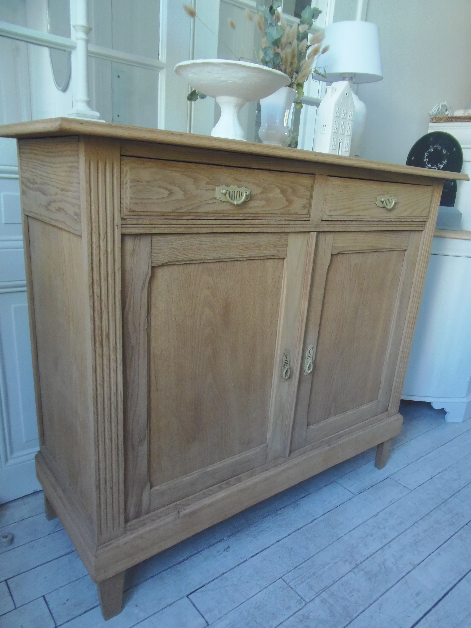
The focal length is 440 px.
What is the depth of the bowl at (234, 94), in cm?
93.3
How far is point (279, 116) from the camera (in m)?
1.031
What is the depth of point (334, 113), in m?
1.109
